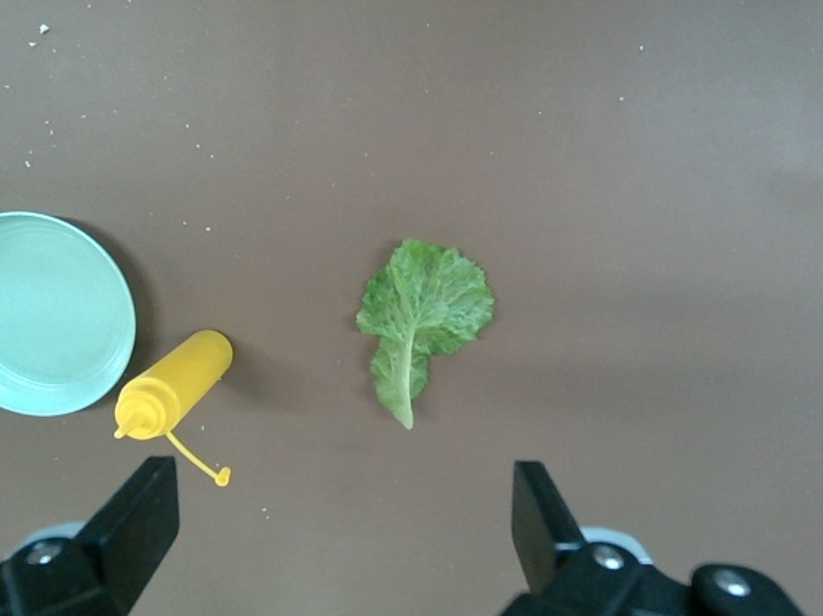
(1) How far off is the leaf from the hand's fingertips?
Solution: Approx. 36.5 cm.
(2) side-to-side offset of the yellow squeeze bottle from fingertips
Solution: 15.4 cm left.
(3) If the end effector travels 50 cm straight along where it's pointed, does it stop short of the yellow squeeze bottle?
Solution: No.
